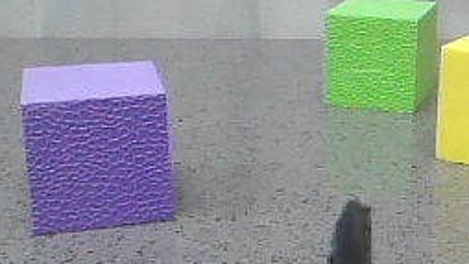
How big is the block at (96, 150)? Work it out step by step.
True size: about 7.6 cm
Endpoints: (91, 65), (102, 225)
Size in the image = sqrt((102 - 91)^2 + (225 - 65)^2) = 160 px
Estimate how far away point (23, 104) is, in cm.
37.2
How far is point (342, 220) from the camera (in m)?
0.136
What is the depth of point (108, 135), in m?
0.386
